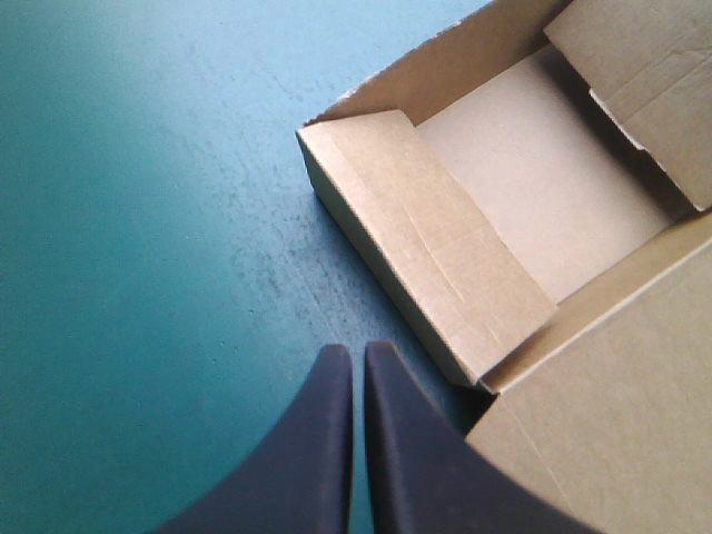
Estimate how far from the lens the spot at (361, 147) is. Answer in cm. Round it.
about 32 cm
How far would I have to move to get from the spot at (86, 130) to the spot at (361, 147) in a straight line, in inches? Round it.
about 9 in
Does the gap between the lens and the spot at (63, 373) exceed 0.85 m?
no
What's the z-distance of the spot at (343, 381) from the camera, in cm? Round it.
about 10 cm
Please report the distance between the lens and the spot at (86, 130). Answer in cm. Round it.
about 43 cm
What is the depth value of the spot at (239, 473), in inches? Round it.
about 3 in
